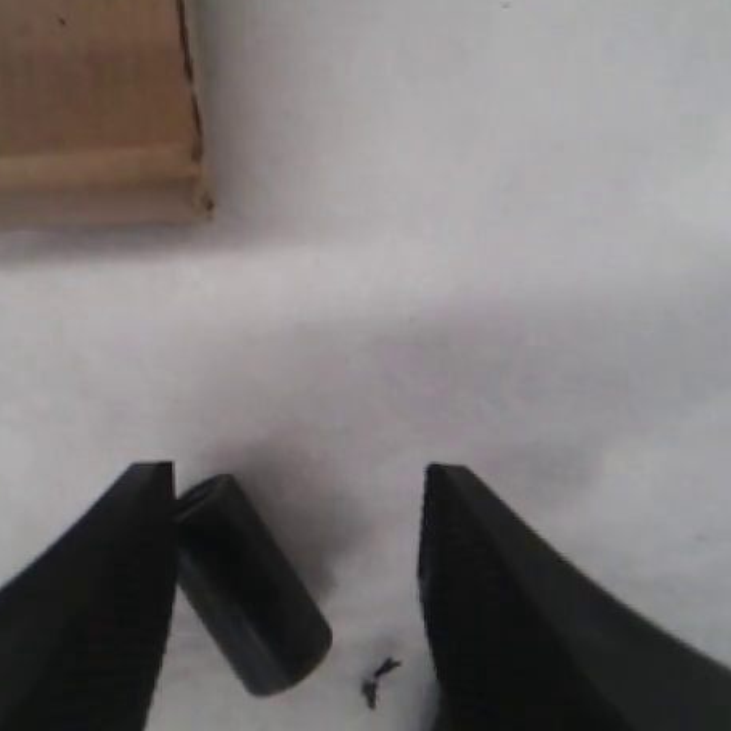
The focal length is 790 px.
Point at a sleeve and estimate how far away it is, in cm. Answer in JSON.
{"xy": [249, 604], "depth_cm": 12.7}
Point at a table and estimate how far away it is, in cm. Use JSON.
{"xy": [551, 281], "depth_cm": 15.6}
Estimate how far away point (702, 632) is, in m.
0.157
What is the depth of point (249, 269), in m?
0.150
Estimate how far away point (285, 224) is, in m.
0.151
